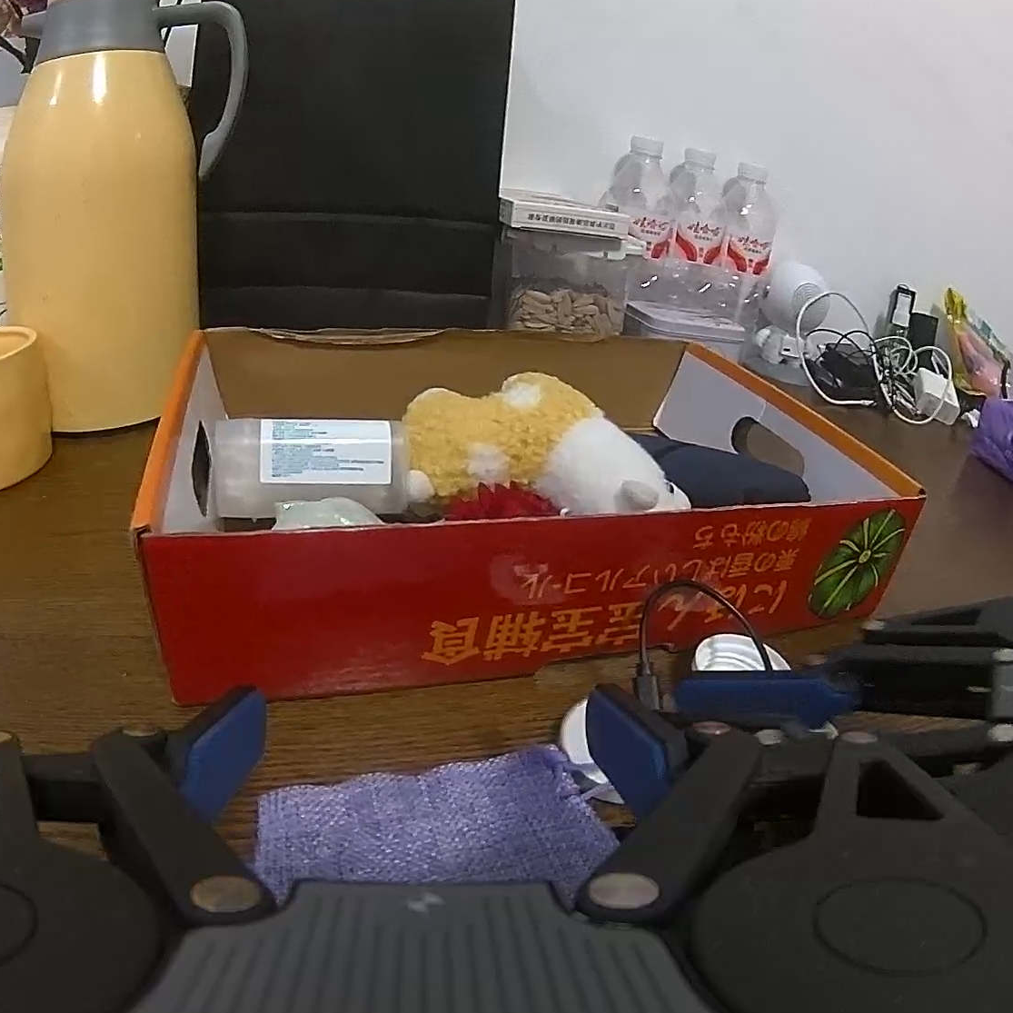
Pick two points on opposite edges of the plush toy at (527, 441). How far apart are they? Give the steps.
Real size ≈ 10.7 cm
Edges: (406, 432), (643, 450)
Size in pixels = √((643 − 406)² + (450 − 432)²) = 238 px
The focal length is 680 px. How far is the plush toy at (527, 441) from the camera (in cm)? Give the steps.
Depth = focal length × real size / size in pixels = 680 × 10.7 / 238 = 30.6 cm
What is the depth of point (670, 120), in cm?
56.7
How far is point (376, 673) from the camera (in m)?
0.224
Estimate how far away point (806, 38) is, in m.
0.513
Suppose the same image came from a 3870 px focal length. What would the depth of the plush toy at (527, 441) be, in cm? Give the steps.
Depth = focal length × real size / size in pixels = 3870 × 10.7 / 238 = 174.0 cm
